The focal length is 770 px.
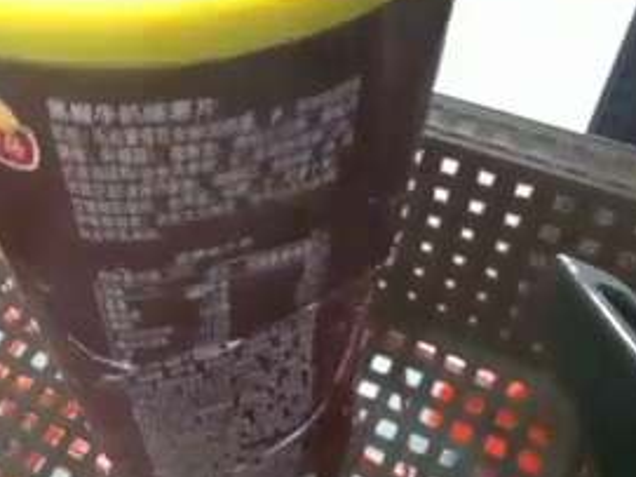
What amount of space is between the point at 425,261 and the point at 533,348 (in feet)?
0.153

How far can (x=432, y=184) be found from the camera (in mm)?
251

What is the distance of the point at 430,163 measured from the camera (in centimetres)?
24.7

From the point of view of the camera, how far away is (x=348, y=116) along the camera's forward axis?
0.098 meters

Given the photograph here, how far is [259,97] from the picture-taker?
88 mm

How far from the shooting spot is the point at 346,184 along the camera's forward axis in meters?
0.108

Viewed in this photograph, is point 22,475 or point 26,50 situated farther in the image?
point 22,475

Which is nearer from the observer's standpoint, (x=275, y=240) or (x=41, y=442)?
(x=275, y=240)

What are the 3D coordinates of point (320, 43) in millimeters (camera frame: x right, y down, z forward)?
(0, -21, 86)

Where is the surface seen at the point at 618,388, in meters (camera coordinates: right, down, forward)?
(0.041, 0.021, 0.114)

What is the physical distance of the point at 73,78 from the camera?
0.081m

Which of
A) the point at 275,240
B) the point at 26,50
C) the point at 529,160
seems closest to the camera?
the point at 26,50

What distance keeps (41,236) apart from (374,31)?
52mm

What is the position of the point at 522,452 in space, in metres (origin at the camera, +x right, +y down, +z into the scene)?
(0.066, 0.071, 0.265)

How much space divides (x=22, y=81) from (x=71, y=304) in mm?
45

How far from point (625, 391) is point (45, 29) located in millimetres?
89

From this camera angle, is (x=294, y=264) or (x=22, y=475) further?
(x=22, y=475)

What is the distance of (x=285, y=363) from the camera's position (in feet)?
0.442

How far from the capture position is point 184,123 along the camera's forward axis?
8.8 cm

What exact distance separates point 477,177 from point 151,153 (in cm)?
16.8

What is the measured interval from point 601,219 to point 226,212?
165 mm

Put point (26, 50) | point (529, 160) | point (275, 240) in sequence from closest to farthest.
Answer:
point (26, 50), point (275, 240), point (529, 160)

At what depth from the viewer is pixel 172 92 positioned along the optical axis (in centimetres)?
8.4
